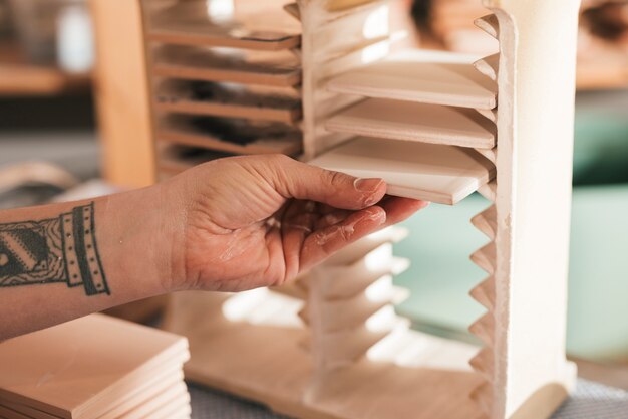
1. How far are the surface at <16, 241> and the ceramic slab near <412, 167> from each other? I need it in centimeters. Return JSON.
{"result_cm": 23.7}
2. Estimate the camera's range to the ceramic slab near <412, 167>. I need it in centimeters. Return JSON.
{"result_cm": 78.0}
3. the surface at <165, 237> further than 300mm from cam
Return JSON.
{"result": true}
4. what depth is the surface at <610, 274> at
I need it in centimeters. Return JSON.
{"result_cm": 111.5}
